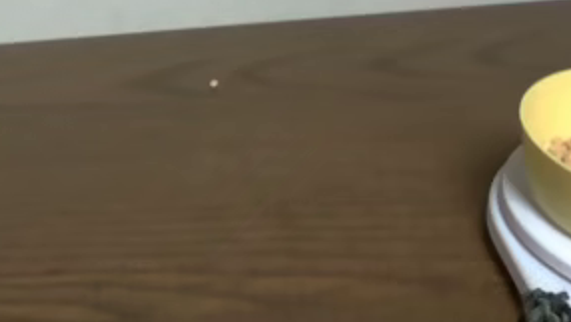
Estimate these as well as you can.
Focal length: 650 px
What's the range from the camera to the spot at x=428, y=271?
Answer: 0.366 meters
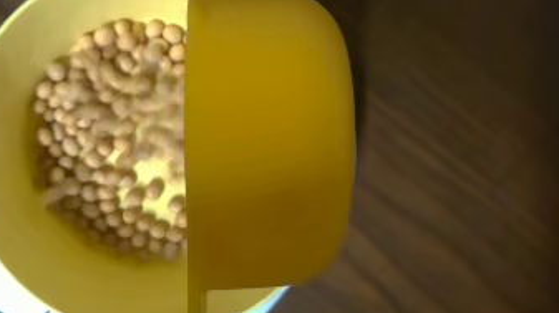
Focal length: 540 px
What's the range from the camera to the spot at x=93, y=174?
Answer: 0.190 meters
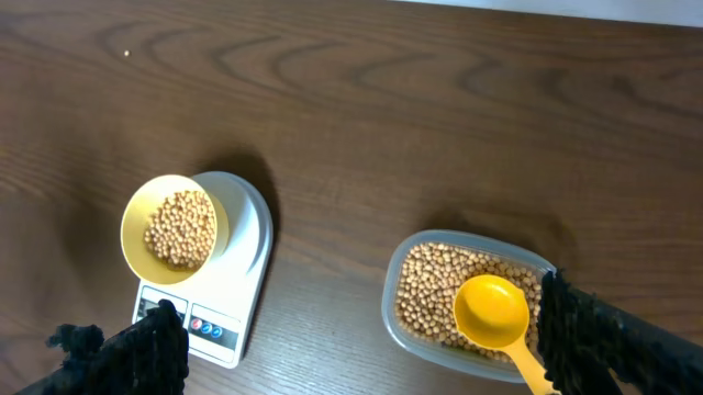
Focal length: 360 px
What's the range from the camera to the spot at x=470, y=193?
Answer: 0.405 meters
